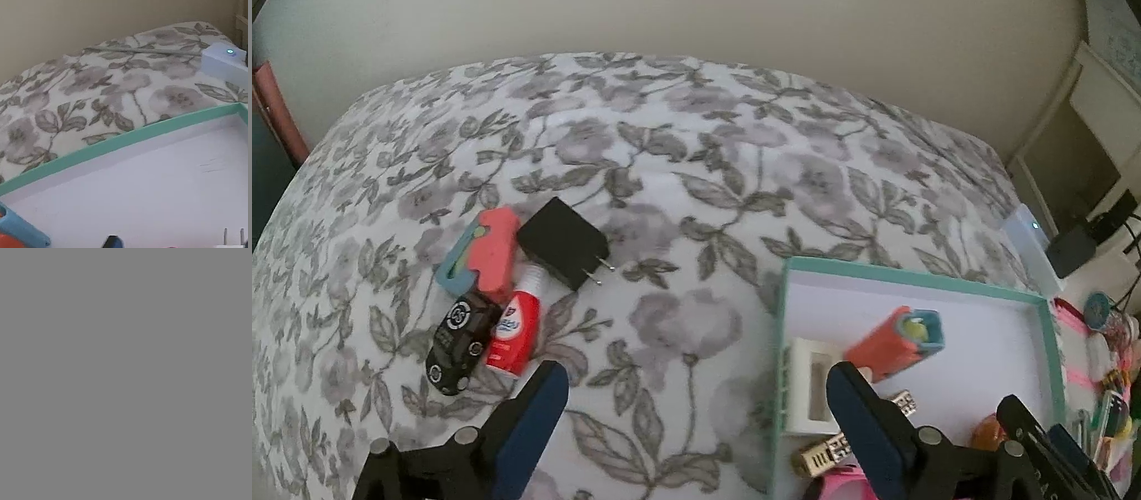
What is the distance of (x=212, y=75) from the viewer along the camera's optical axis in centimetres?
27.5

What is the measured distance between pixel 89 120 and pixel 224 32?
0.39 metres

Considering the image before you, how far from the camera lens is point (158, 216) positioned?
0.532 feet

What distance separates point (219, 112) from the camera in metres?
0.20

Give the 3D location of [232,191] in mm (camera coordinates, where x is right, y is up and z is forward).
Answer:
(85, -52, 161)

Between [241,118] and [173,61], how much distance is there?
15.1 centimetres

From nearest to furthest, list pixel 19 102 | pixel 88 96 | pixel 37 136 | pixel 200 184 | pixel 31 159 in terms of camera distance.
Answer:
pixel 200 184 < pixel 31 159 < pixel 37 136 < pixel 88 96 < pixel 19 102

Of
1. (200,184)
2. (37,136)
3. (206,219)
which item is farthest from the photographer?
(37,136)

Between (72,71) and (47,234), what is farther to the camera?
(72,71)

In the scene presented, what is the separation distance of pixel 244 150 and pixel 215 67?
12.6 centimetres

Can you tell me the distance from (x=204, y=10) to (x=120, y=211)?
0.44 meters

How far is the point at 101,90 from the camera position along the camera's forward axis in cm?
30.0

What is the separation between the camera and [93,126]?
25.5cm

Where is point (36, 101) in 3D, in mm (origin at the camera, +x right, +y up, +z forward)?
(-132, 39, 327)

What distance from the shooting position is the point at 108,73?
32.6 centimetres

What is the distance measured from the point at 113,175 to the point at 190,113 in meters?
0.09

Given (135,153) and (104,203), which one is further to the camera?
(135,153)

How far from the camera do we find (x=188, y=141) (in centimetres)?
20.4

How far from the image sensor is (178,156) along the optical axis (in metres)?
0.20

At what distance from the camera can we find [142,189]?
7.17 inches

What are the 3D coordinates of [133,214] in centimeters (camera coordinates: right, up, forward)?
(0.6, -6.9, 16.9)

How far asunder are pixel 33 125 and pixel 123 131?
12.2cm

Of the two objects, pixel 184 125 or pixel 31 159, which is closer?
pixel 184 125
